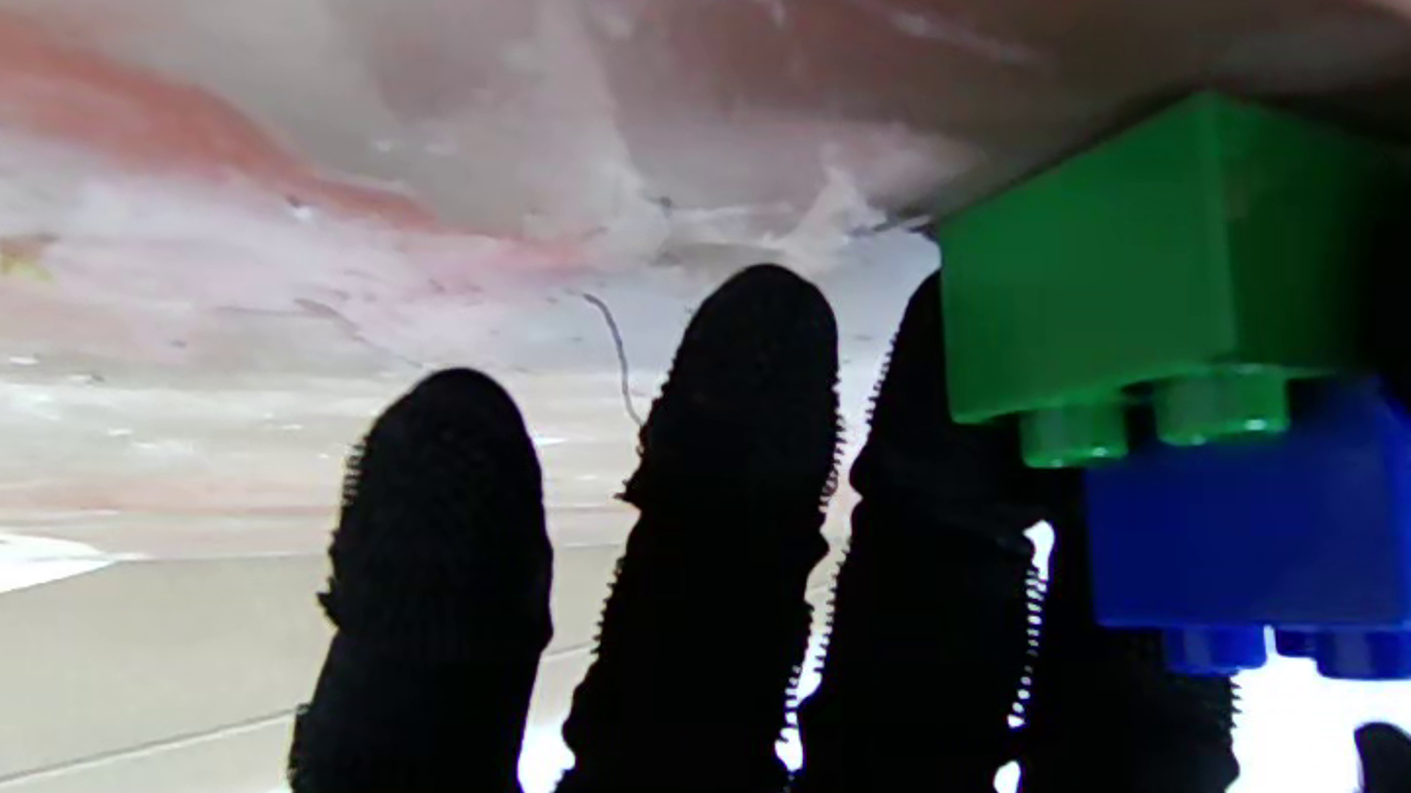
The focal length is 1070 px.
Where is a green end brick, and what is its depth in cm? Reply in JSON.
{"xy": [1156, 271], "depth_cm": 7.8}
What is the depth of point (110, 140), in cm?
7.4
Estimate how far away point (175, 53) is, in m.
0.065
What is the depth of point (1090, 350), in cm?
8.3
